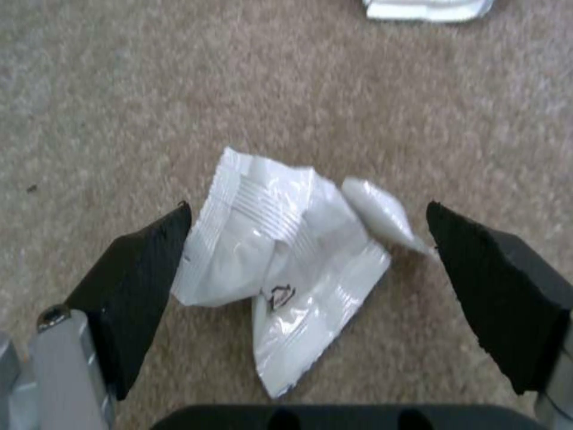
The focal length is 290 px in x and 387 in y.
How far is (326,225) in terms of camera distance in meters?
0.119

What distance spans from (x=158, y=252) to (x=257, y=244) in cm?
3.4

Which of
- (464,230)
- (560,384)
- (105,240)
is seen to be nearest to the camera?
(560,384)

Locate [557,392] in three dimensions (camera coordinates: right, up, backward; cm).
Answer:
(6.5, -3.3, -7.0)

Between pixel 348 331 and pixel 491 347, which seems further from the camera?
pixel 348 331

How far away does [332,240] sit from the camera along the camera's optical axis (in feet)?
0.398

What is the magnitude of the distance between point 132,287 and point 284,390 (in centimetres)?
6.3

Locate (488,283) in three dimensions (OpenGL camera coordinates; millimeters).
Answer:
(62, -17, -89)

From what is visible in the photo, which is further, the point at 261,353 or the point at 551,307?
the point at 261,353

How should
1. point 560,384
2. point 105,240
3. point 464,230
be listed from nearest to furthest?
1. point 560,384
2. point 464,230
3. point 105,240

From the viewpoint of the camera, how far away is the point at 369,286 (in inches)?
4.79

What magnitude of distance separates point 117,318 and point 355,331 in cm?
8.7

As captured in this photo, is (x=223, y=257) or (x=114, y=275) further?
(x=223, y=257)

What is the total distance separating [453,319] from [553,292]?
5.0cm

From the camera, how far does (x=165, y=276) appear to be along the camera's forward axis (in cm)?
10.0

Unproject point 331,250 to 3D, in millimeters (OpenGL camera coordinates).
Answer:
(18, -12, -122)

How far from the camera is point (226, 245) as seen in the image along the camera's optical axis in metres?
0.113

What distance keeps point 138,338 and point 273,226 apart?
0.051m

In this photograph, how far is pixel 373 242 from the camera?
127 mm

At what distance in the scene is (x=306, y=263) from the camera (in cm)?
11.7

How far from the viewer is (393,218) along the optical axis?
0.124 metres

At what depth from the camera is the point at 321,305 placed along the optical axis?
11.9 centimetres

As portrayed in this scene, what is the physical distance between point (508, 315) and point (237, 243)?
0.288 ft
